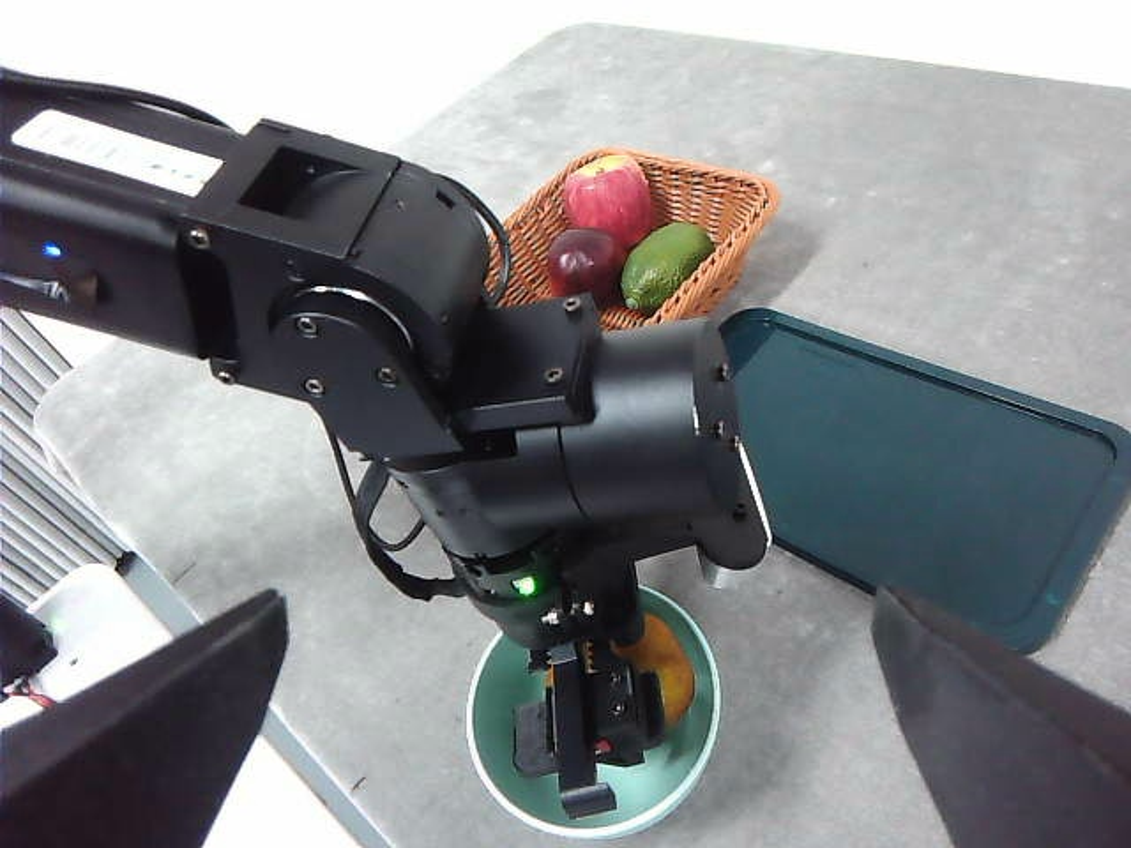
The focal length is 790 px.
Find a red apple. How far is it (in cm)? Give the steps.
Pixel: (607, 195)
Endpoints: (566, 210), (650, 196)
Apparent span = √((650 − 566)² + (210 − 196)²) = 85 px
Physical span ≈ 6.6 cm
Depth = focal length × physical span / apparent span = 790 × 6.6 / 85 = 61.3 cm
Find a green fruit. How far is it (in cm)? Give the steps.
Pixel: (674, 251)
Endpoints: (625, 299), (697, 227)
Apparent span = √((697 − 625)² + (299 − 227)²) = 102 px
Physical span ≈ 7.2 cm
Depth = focal length × physical span / apparent span = 790 × 7.2 / 102 = 55.8 cm
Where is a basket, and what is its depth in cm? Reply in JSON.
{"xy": [732, 204], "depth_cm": 60.4}
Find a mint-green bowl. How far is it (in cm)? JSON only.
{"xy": [649, 790], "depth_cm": 36.7}
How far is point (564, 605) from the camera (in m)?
0.30
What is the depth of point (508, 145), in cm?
84.3
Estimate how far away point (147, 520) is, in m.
0.60
